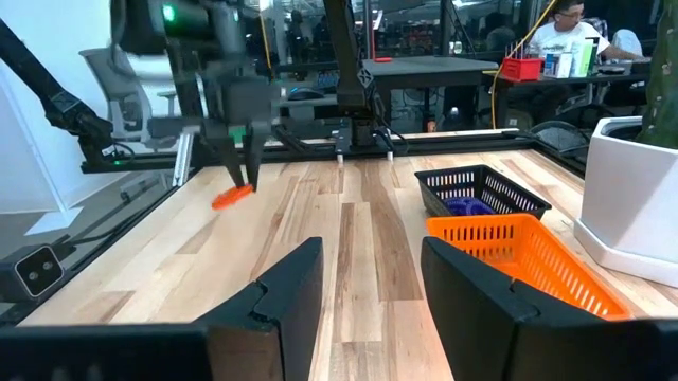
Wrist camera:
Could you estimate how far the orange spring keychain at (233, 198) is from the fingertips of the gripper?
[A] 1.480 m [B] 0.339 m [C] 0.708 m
B
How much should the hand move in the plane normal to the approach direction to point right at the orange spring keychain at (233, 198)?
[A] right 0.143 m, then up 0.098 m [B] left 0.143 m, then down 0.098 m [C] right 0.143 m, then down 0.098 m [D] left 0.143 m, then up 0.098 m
B
